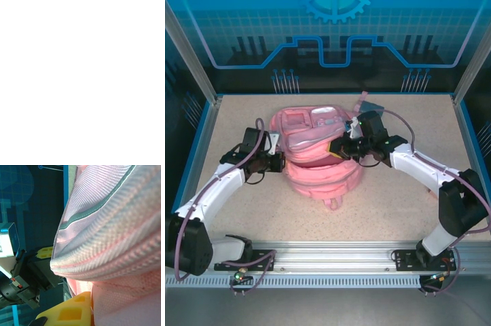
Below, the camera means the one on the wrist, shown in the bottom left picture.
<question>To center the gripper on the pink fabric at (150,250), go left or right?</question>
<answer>It's right for the pink fabric at (150,250).</answer>
